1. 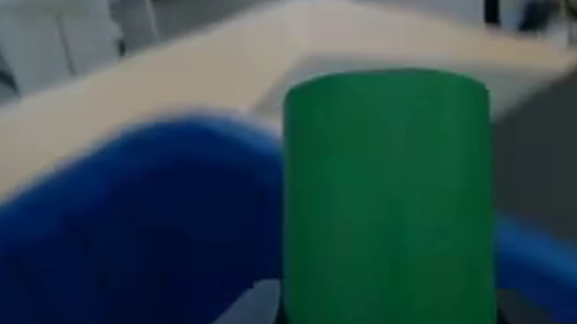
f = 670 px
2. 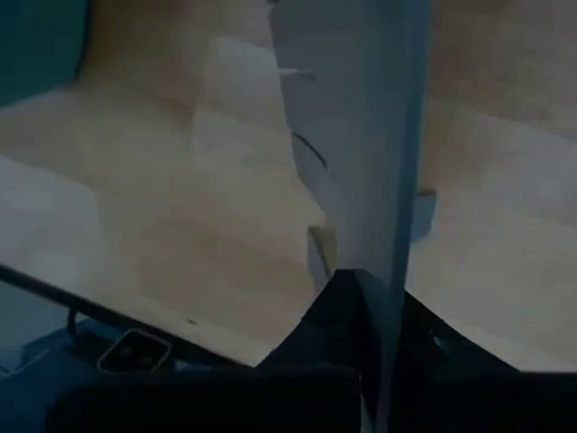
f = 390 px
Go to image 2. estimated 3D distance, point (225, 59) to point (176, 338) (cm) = 20.4
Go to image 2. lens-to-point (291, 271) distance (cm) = 25.1
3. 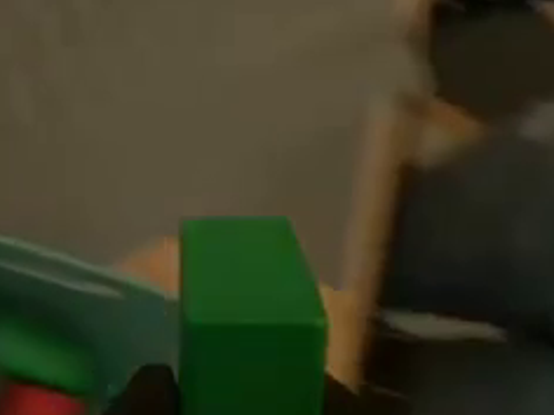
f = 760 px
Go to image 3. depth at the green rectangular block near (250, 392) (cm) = 8.1
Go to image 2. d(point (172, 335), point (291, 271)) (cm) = 11.7
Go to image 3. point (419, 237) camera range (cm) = 64.5
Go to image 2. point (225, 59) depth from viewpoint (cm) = 20.8
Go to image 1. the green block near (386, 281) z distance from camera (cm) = 9.0
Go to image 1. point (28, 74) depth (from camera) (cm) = 251.9
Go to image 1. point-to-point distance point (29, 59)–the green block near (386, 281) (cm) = 259.3
